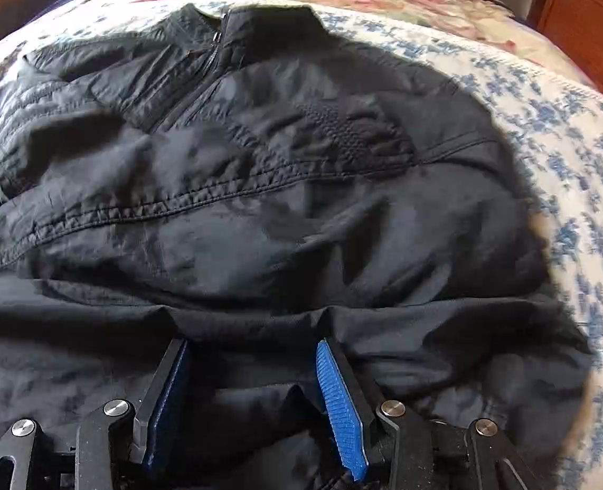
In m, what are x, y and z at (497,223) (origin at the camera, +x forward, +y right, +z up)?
(0.136, 0.095, 0.011)

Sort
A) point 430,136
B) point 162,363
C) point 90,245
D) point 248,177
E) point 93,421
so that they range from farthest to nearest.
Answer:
point 430,136, point 248,177, point 90,245, point 162,363, point 93,421

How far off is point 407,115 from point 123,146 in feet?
0.55

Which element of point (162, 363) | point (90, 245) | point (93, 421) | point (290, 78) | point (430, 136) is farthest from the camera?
point (290, 78)

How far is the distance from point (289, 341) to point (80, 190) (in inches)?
4.79

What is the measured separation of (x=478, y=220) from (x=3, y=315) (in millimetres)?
205

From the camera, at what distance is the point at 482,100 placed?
0.28 meters

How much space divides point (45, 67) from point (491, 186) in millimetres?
402

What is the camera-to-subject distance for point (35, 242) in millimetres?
112

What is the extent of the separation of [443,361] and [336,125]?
12.8 cm

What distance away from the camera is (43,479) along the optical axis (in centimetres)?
3.9

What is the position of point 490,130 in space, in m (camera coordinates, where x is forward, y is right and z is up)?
(0.185, 0.131, 0.078)

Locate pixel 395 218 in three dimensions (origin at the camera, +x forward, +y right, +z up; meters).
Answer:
(0.135, 0.041, 0.011)

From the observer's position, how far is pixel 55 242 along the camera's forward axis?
11.3cm

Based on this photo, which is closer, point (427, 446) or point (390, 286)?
point (427, 446)

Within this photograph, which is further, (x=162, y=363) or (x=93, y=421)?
(x=162, y=363)

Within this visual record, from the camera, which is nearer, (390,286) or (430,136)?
(390,286)

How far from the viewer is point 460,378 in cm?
10.2

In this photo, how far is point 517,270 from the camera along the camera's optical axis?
131 millimetres

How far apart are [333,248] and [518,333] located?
0.09 metres

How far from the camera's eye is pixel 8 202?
125mm

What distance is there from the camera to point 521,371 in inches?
4.03

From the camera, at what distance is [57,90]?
18.3 centimetres
